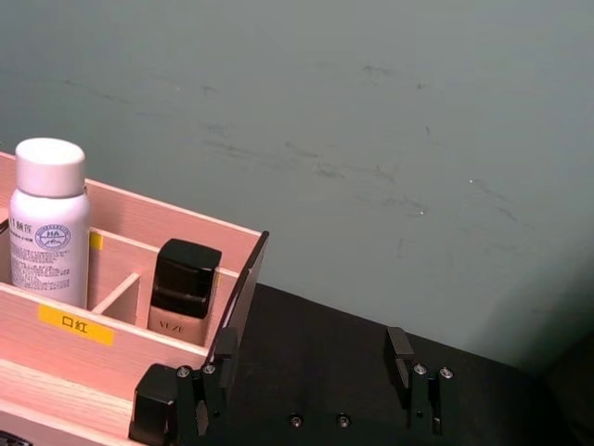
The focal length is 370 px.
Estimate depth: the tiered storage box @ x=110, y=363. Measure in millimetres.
That's 231 millimeters.
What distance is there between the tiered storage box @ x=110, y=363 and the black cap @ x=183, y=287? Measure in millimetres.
roughly 67 millimeters
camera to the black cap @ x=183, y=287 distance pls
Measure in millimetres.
Roughly 233 millimeters from the viewpoint.
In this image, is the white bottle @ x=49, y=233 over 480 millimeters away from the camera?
Nope.
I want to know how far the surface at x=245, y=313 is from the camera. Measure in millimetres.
The camera is 317 millimeters from the surface at x=245, y=313.
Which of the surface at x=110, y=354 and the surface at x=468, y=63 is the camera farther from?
It's the surface at x=468, y=63.
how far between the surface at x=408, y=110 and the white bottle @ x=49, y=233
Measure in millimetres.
~343 millimeters
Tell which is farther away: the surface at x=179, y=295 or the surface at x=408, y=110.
I'd go with the surface at x=408, y=110.
